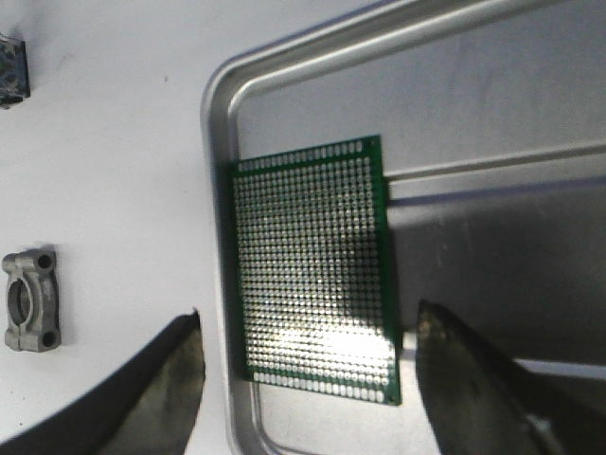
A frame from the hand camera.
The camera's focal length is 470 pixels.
**Direction to move the silver tray at (x=480, y=94) so it's aligned with the gripper (right/left, image frame)?**
left

**From the gripper's fingertips, is the green circuit board at (x=314, y=270) farther than 6 centimetres away in a straight line? (yes/no)**
no

**To bring the silver tray at (x=480, y=94) over to the green circuit board at (x=314, y=270), does the robot need to move it down or up in the image?**
down

**Will the fingertips go beyond the silver tray at (x=480, y=94) if the gripper is pushed forward 5 centimetres? (yes/no)**
yes

